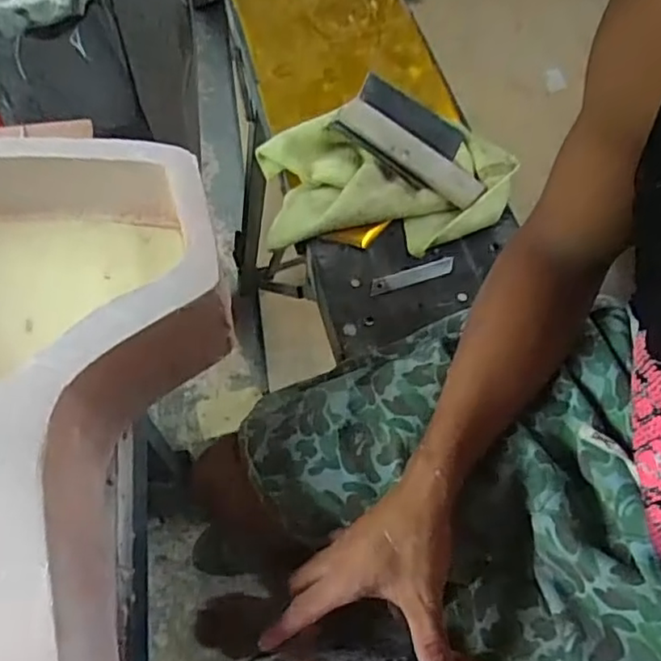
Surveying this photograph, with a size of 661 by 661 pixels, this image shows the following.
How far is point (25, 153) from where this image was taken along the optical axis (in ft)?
1.827

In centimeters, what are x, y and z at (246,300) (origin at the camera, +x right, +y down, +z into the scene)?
(-18.9, -6.8, 144.4)

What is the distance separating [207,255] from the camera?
0.518 metres

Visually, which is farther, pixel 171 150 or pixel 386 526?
pixel 171 150

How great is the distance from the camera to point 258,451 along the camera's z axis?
1.865ft

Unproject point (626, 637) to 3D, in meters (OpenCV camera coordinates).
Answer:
(0.209, 0.216, 0.454)

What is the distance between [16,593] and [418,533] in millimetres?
258

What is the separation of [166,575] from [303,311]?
59.3 centimetres

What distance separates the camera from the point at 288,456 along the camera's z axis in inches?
21.69

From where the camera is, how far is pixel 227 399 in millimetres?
1339

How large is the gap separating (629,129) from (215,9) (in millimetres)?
1724

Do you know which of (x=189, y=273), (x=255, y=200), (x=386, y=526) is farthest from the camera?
(x=255, y=200)

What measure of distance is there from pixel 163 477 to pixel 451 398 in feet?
2.459

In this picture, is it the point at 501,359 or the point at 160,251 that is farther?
the point at 160,251

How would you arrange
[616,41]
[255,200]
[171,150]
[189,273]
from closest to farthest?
1. [616,41]
2. [189,273]
3. [171,150]
4. [255,200]

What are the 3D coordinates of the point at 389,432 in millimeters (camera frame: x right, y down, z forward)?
(49, 84, 528)

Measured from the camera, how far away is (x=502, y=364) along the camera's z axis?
0.480m

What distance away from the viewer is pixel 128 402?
21.49 inches

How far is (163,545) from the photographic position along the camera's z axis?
48.00 inches

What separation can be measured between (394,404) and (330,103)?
1.605ft

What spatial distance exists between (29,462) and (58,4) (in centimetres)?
76.0

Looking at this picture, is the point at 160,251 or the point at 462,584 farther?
the point at 160,251

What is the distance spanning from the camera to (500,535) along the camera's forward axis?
0.529m
